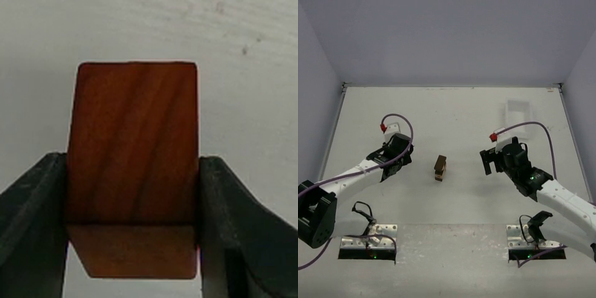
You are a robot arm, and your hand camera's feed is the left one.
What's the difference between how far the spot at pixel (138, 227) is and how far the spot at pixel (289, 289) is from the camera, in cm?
6.0
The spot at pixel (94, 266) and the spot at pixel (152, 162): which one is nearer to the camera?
spot at pixel (152, 162)
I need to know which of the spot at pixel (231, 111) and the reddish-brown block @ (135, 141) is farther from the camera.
spot at pixel (231, 111)
